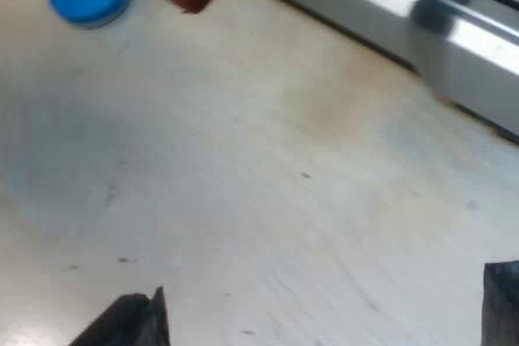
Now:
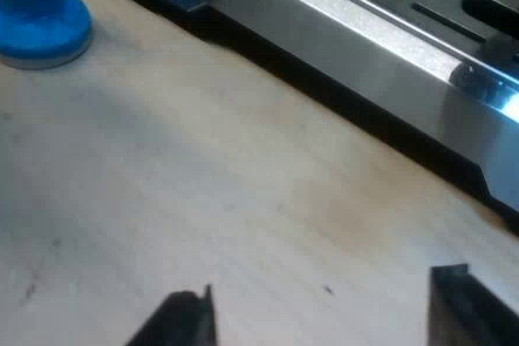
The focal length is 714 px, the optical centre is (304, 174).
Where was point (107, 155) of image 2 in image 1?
[150, 90]
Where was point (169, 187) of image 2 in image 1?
[194, 109]
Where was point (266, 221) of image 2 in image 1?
[263, 126]
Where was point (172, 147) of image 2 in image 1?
[195, 76]
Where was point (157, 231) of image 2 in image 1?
[187, 146]
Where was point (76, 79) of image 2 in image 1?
[124, 29]
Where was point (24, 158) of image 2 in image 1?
[95, 103]
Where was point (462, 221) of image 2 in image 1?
[415, 103]
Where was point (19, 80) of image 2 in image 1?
[86, 38]
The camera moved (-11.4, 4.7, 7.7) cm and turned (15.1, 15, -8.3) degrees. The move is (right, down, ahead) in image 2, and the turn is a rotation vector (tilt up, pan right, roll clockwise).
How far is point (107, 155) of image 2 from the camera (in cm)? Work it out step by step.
Same point in image 1: (150, 90)
Lens distortion: small
Without the rotation = (150, 90) rotated by (-15.1, -15, 8.3) degrees = (-61, 243)
Shift in x = -61 - 107 = -168 px
Pixels from centre = -61 - 304 = -365 px
Depth = (focal length * move right - pixels from centre * move ahead) / shift = (714 * (-11.4) - (-365) * 7.7) / (-168) = (-8139.6 - (-2810.5)) / (-168) = -5329.1 / (-168) = 31.7 cm
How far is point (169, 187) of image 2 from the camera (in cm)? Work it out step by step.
Same point in image 1: (194, 109)
Lens distortion: small
Without the rotation = (194, 109) rotated by (-15.1, -15, 8.3) degrees = (-15, 270)
Shift in x = -15 - 169 = -184 px
Pixels from centre = -15 - 304 = -319 px
Depth = (focal length * move right - pixels from centre * move ahead) / shift = (714 * (-11.4) - (-319) * 7.7) / (-184) = (-8139.6 - (-2456.3)) / (-184) = -5683.3 / (-184) = 30.9 cm
